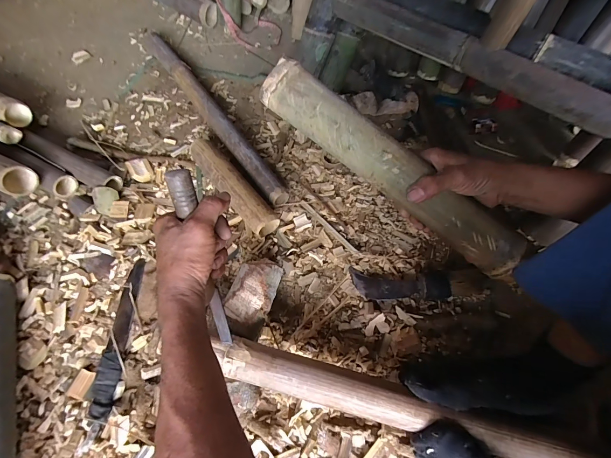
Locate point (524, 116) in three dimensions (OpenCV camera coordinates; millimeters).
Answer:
(559, -287, 765)

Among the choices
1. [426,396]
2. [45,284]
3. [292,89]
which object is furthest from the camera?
[45,284]

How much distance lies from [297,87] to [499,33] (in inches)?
16.72

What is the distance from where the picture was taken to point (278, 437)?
43.5 cm

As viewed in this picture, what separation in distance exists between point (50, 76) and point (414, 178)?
3.163ft

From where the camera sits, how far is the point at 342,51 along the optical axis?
71.9 cm

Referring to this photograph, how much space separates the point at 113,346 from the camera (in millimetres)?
477

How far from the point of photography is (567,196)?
357mm

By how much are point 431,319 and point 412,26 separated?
0.561m

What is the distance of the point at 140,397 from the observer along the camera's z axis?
1.491 feet

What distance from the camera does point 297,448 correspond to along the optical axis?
440 millimetres

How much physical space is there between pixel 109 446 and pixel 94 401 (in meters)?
0.066

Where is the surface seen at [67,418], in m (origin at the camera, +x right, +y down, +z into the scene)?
(-0.354, 0.282, 0.447)

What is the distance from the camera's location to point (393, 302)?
1.839ft

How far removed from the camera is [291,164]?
27.24 inches

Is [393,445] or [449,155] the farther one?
[393,445]

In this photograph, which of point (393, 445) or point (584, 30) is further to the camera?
point (584, 30)

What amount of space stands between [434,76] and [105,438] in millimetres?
1047

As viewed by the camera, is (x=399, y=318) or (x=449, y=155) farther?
(x=399, y=318)

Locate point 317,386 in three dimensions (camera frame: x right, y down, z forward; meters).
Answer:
(0.017, 0.216, 0.410)

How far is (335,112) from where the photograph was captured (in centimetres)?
36.8

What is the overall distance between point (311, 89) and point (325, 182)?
0.318 metres

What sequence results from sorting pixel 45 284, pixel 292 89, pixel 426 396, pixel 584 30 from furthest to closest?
pixel 584 30 → pixel 45 284 → pixel 426 396 → pixel 292 89
